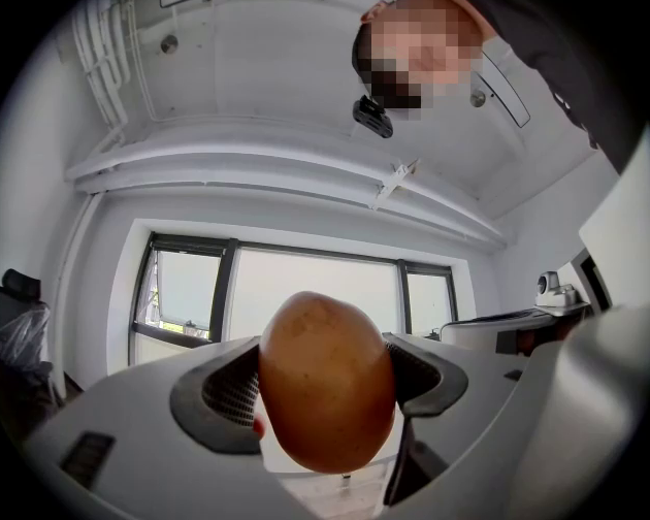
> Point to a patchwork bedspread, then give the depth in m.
No patchwork bedspread visible.
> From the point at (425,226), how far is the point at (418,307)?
0.86 m.
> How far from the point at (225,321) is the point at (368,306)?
1.23 m.
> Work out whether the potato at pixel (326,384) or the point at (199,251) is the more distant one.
The point at (199,251).
